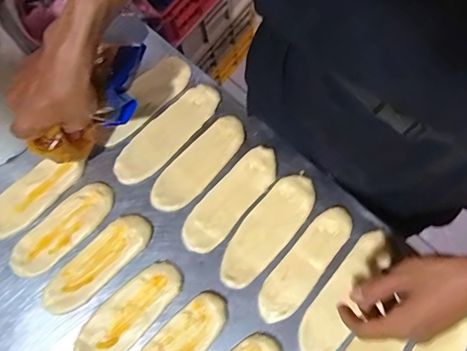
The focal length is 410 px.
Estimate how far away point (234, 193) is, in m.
0.562
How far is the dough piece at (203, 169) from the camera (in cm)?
57.6
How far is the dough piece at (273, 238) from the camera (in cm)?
55.3
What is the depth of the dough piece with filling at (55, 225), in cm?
54.5
